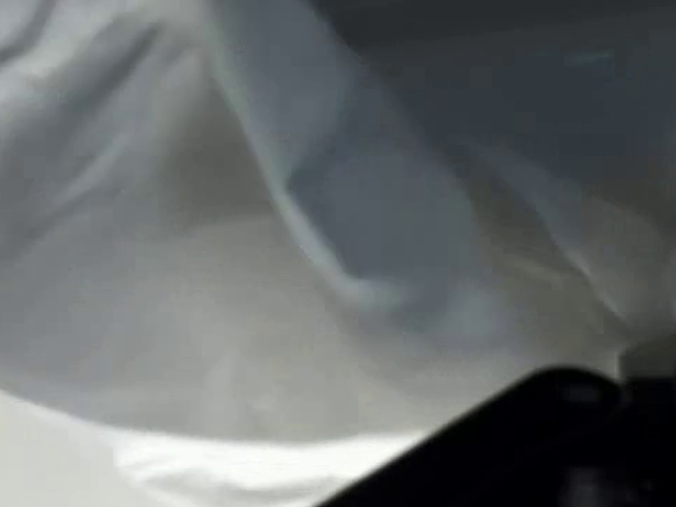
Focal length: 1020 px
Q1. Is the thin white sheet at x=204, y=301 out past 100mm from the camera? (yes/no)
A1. yes

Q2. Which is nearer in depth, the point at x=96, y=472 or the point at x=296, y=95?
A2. point at x=296, y=95

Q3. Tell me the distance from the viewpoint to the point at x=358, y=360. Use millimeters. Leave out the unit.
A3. 162

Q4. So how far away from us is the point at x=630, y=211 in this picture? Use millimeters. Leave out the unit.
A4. 151

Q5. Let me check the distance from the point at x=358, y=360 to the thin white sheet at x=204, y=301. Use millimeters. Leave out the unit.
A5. 28

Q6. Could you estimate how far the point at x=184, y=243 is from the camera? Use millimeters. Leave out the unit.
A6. 173

